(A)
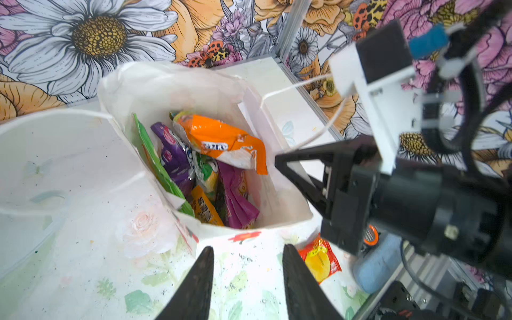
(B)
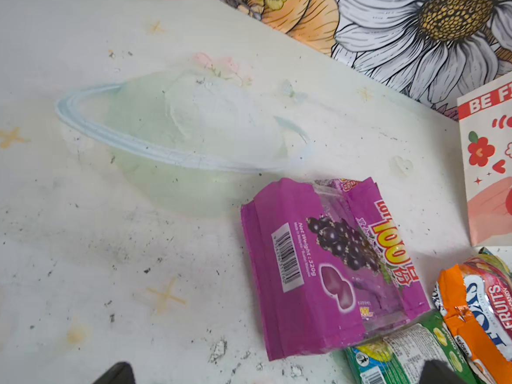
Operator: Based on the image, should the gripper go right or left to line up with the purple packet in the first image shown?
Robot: Left.
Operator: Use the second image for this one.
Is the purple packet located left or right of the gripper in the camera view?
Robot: Right.
